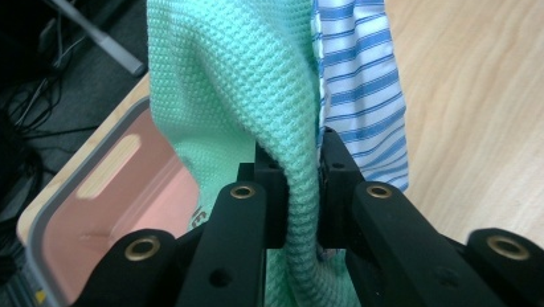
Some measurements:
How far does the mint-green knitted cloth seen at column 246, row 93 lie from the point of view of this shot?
Approx. 87 millimeters.
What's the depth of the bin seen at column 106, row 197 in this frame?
Approx. 312 millimeters.
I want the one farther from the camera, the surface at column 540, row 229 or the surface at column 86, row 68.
The surface at column 86, row 68.
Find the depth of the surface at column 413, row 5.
Approx. 338 millimeters.
